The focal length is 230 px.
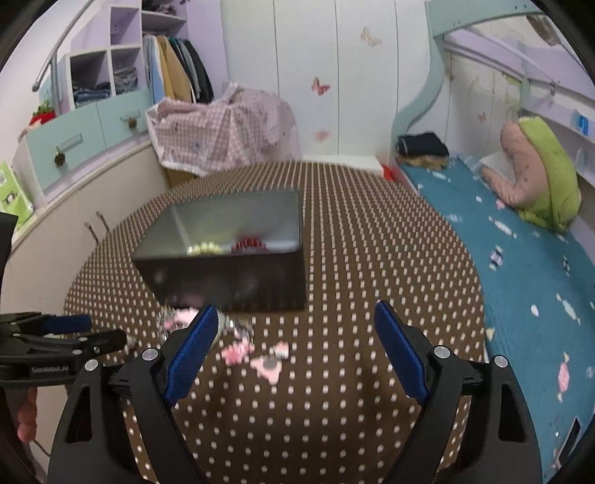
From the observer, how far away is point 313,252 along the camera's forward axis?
248 millimetres

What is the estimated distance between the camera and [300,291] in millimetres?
175

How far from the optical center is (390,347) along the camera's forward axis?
0.293ft

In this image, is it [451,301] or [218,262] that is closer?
[218,262]

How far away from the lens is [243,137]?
860mm

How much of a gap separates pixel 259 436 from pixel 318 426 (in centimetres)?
3.9

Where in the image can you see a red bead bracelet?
[248, 244]

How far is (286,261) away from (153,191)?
3.518 feet

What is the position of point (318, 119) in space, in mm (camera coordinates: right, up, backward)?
(170, 880, -1400)

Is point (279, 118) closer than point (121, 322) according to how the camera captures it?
No

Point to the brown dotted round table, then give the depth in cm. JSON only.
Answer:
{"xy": [335, 408], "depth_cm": 12.4}

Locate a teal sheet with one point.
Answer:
[520, 253]

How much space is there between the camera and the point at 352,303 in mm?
193

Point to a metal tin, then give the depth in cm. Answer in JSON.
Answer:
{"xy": [231, 276], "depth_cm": 16.3}

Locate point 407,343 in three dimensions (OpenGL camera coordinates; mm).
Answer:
(44, -37, -75)

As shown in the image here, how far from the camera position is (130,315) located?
7.56 inches

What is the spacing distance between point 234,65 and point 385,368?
5.772ft

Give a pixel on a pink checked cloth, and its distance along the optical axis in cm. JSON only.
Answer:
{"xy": [222, 126], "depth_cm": 79.1}

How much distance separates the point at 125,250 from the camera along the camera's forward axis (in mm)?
285

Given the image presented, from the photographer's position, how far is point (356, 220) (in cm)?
29.0

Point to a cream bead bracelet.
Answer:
(204,246)

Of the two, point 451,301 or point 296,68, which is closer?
point 451,301

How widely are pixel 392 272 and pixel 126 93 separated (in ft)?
4.188
